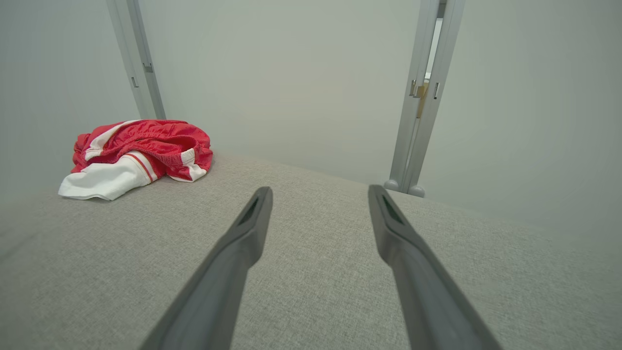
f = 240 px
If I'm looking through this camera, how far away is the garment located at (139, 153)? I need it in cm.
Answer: I'd estimate 36.1 cm.
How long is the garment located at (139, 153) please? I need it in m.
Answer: Best guess, 0.227 m.
